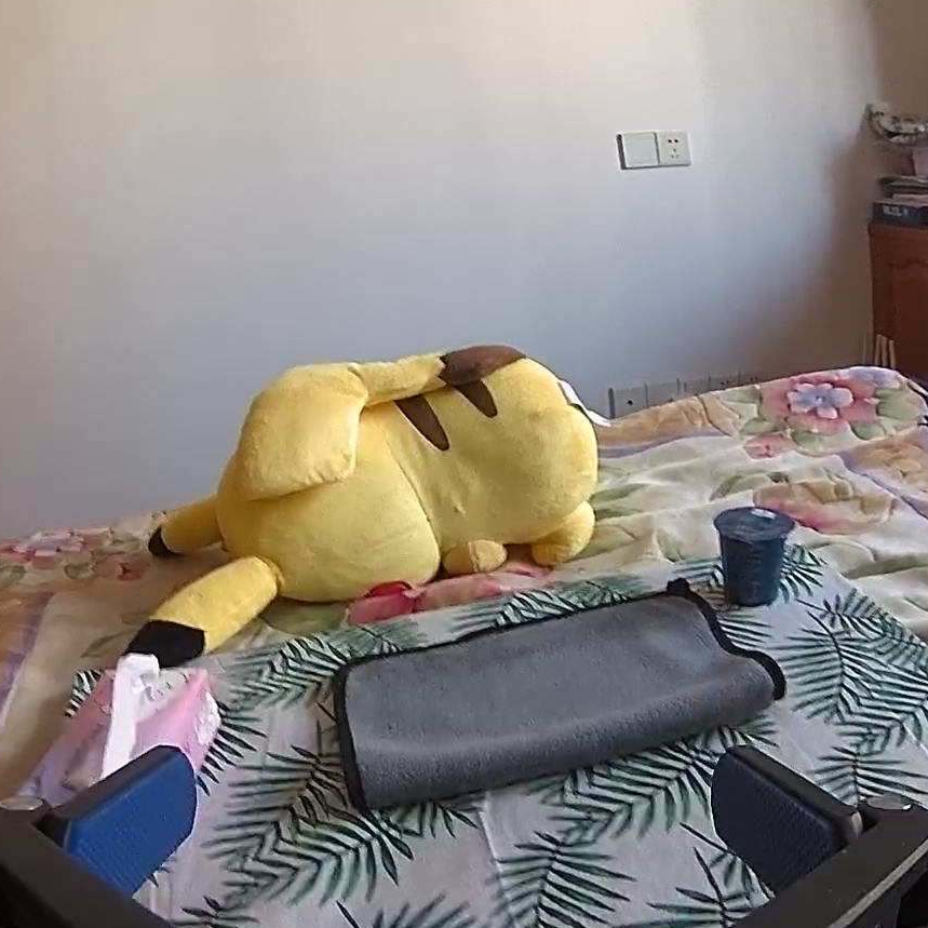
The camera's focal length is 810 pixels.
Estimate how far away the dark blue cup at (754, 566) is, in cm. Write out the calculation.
Actual size ~ 8.2 cm
Opposite edges: (754, 507), (754, 605)
Apparent size = 605 - 507 = 98 px
Distance = focal length * actual size / apparent size = 810 * 8.2 / 98 = 67.8 cm
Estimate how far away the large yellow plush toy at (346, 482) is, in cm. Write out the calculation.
Actual size ~ 22.4 cm
Opposite edges: (316, 365), (374, 587)
Apparent size = sqrt((374 - 316)**2 + (587 - 365)**2) = 229 px
Distance = focal length * actual size / apparent size = 810 * 22.4 / 229 = 79.2 cm
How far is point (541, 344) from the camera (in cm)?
178.4
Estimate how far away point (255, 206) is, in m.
1.56
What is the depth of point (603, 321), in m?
1.78
